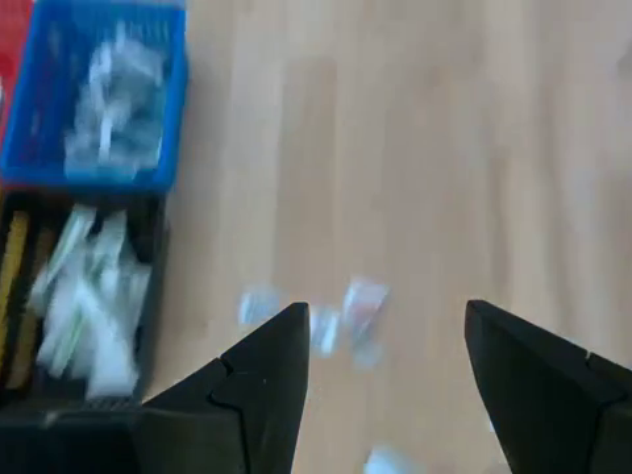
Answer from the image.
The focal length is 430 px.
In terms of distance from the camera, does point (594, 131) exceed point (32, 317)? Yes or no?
Yes
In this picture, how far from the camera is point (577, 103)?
About 37.9cm
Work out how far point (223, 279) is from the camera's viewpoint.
About 34.2cm
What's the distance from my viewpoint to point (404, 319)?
About 33.2cm
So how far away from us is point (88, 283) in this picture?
About 30.7cm
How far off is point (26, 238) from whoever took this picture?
About 32.0cm
